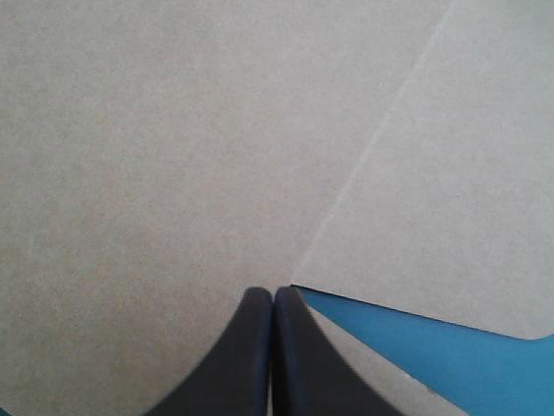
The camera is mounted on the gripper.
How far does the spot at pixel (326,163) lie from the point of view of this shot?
20.3 centimetres.
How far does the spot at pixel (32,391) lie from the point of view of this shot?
18.7 centimetres.
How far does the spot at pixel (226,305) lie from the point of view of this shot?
18.9 centimetres.
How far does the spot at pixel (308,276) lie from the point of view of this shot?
19.3 centimetres.
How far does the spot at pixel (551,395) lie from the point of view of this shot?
18.2 centimetres.
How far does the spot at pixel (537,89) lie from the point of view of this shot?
20.5 centimetres.
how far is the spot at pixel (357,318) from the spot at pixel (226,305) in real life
5.1 centimetres.
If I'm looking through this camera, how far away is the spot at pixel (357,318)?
19.0 centimetres.
